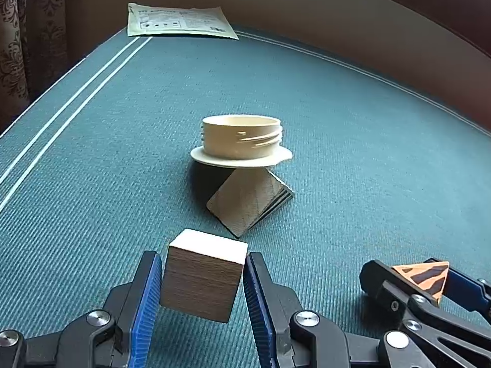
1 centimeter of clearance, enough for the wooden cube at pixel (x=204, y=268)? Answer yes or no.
No

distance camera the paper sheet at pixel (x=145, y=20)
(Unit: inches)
14.8 inches

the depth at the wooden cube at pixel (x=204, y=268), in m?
0.115 meters

